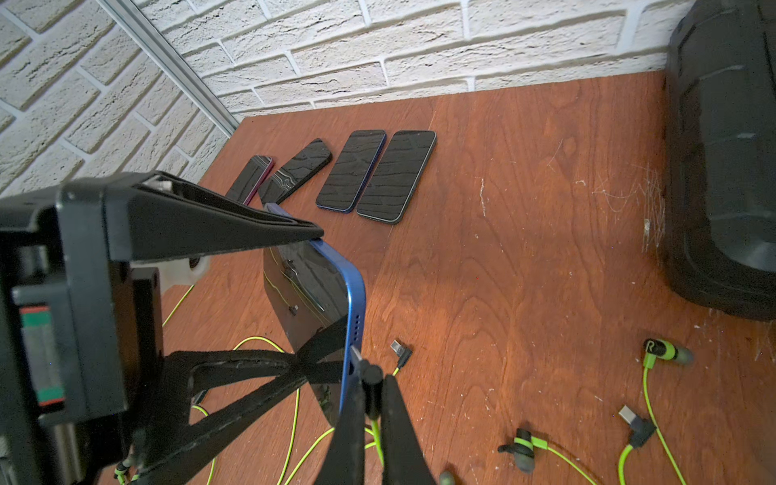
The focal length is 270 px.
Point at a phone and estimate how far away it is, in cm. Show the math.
Pixel: (346, 182)
Edge pixels: (331, 210), (373, 130)
Apparent span = √((373 − 331)² + (210 − 130)²) = 90 px
True span ≈ 14.7 cm
Depth = focal length × true span / apparent span = 270 × 14.7 / 90 = 44.1 cm
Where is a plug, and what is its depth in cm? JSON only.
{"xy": [642, 427], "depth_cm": 18.0}
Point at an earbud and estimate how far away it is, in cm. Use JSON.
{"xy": [658, 347], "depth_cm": 18.9}
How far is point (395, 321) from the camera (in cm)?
28.6
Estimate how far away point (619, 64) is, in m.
0.32
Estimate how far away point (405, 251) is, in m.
0.32
